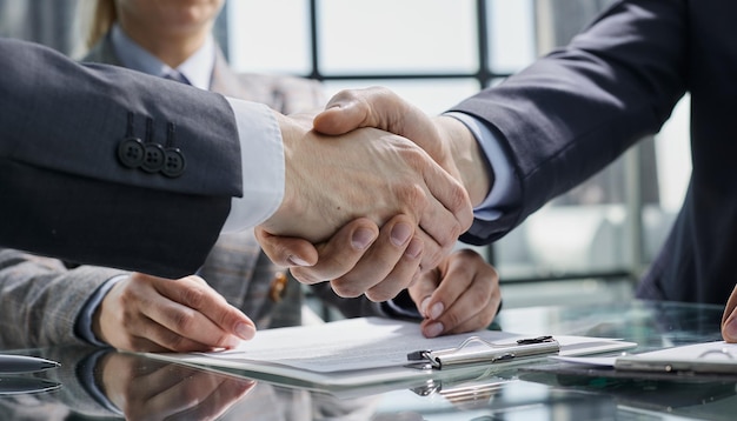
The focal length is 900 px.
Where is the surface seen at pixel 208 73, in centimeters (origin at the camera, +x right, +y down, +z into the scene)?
(-30, -26, 171)

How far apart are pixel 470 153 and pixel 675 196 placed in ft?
11.4

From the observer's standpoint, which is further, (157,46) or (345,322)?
(157,46)

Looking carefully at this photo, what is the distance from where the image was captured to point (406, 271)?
3.13 feet

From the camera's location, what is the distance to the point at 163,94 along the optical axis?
2.27ft

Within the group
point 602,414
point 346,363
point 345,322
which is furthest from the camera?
point 345,322

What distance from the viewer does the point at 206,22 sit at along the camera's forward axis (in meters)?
1.70

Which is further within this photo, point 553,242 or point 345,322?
point 553,242

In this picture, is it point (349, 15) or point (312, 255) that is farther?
point (349, 15)

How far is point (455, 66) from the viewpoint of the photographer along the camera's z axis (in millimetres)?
3805

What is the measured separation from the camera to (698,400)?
52 cm

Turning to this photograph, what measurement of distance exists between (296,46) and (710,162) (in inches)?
99.8

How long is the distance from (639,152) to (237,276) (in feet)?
10.3

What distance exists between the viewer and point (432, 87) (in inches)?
147

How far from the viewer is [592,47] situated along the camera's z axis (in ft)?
4.18

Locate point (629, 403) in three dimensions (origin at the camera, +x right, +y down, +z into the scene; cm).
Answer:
(15, 11, 51)

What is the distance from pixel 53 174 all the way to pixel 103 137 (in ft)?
0.14

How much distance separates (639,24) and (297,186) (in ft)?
2.27

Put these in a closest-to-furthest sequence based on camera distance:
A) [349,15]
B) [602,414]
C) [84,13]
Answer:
[602,414] < [84,13] < [349,15]

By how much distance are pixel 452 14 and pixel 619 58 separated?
8.76 ft

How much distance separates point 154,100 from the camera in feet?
2.24

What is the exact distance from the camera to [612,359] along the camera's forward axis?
61 centimetres

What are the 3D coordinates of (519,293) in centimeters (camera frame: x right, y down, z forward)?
(67, 37, 397)
